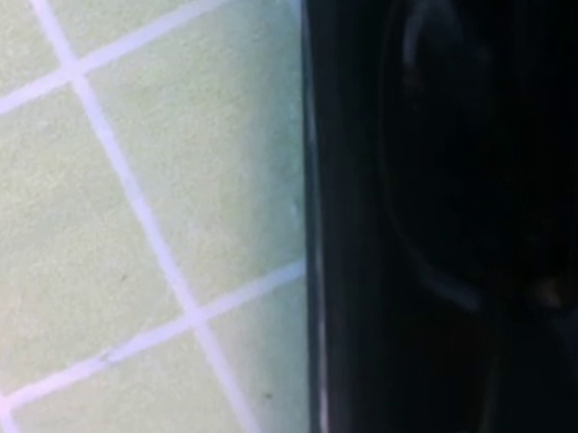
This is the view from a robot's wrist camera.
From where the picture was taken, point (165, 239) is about 172 millimetres away.
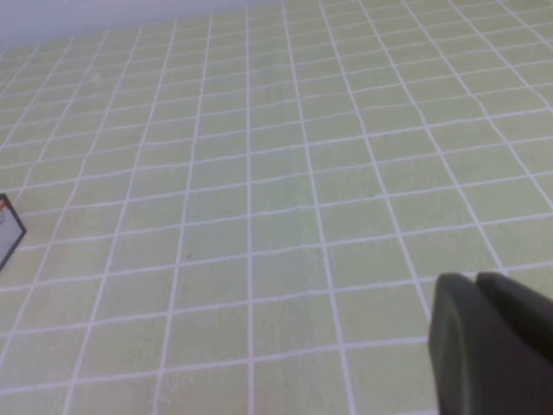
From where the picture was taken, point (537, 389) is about 70 millimetres away.
